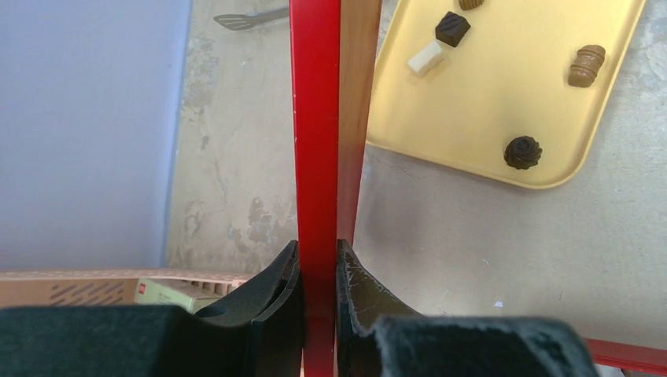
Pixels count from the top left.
Looking at this photo, would you say the surface at (140, 128) is nearer to the camera than the surface at (28, 154)?
No.
Give the depth of the surface at (400, 148) relative to the camera. A rough figure will do. Tell me briefly.
36 cm.
How far is the surface at (26, 273) from where the picture was taken? A rough figure will do. Tell me briefly.
I'd say 34 cm.
From this vantage point, how far off is the surface at (203, 33)? A rough figure will do. Tell me briefly.
It's roughly 58 cm from the lens.
